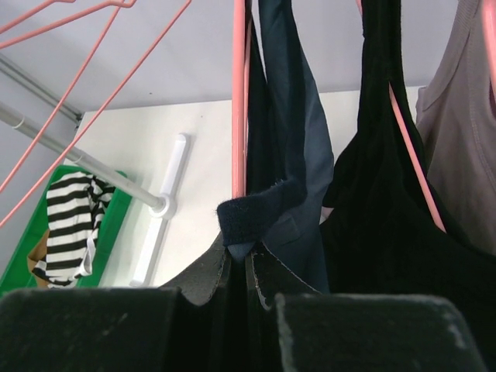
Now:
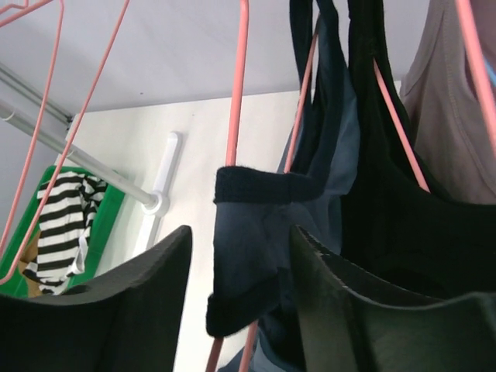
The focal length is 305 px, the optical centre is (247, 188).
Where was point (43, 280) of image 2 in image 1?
[51, 279]
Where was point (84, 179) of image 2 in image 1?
[93, 180]
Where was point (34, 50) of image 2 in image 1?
[44, 50]
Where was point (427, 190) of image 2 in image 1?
[442, 228]
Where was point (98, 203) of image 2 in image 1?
[106, 204]
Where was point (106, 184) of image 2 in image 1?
[114, 186]
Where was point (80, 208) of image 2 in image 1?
[89, 209]
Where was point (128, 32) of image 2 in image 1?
[137, 34]
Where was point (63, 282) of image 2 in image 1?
[71, 282]
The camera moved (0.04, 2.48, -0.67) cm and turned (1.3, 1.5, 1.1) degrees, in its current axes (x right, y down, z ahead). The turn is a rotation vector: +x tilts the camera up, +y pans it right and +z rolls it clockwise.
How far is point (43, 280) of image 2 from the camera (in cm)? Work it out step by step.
Same point in image 1: (51, 279)
Lens distortion: small
Without the rotation = (51, 279) rotated by (-1.3, -1.5, -1.1) degrees = (40, 292)
Shift in y = 292 - 280 = 12 px
Pixels from centre = 292 - 188 = 104 px
Depth = (focal length * move down - pixels from centre * move ahead) / shift = (305 * 2.48 - 104 * (-0.67)) / 12 = (756.4 - (-69.68)) / 12 = 826.08 / 12 = 68.8 cm
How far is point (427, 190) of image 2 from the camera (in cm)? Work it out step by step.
Same point in image 1: (442, 228)
Lens distortion: small
Without the rotation = (442, 228) rotated by (-1.3, -1.5, -1.1) degrees = (432, 231)
Shift in y = 231 - 190 = 41 px
Pixels from centre = 231 - 188 = 43 px
Depth = (focal length * move down - pixels from centre * move ahead) / shift = (305 * 2.48 - 43 * (-0.67)) / 41 = (756.4 - (-28.81)) / 41 = 785.21 / 41 = 19.2 cm
